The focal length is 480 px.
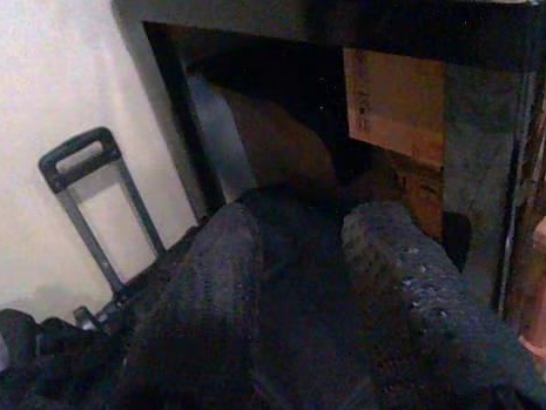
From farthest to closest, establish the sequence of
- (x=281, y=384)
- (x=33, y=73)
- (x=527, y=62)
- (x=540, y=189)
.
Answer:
(x=33, y=73) → (x=281, y=384) → (x=540, y=189) → (x=527, y=62)

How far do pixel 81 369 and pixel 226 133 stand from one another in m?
0.491

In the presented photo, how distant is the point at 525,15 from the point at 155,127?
2.319ft

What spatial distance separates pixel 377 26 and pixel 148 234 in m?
0.677

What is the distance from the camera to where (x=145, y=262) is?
100.4cm

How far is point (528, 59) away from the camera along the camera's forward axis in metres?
0.352

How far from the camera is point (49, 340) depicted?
0.748 meters

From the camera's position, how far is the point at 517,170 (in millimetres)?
415

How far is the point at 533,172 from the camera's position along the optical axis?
1.409ft

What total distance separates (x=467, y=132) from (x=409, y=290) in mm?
397

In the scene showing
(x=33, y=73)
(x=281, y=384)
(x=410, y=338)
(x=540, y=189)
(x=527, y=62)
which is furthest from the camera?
(x=33, y=73)

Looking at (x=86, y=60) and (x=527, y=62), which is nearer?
(x=527, y=62)

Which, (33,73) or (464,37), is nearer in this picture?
(464,37)

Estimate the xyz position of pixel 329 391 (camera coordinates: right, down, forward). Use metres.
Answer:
(0.068, 0.227, 0.592)

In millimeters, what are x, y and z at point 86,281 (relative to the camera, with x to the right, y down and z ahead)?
(-363, 148, 928)

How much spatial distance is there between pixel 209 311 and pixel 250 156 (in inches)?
35.14

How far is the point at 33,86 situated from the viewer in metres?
0.750

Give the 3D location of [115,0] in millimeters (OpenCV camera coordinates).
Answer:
(-256, -332, 760)

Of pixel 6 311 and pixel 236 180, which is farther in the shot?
pixel 236 180

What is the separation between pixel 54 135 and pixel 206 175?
29.7 centimetres

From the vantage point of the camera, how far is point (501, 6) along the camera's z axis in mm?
340

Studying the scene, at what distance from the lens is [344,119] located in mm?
664

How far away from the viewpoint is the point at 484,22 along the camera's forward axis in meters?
0.354
